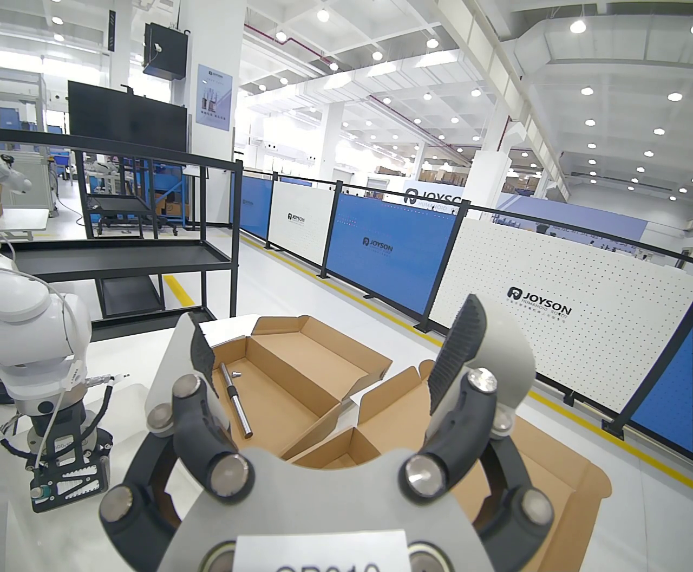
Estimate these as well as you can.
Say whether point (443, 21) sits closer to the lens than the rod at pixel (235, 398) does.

no

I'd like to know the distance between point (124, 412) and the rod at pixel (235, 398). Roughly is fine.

0.19 meters

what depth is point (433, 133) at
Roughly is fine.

5.52 meters

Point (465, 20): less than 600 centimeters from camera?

yes

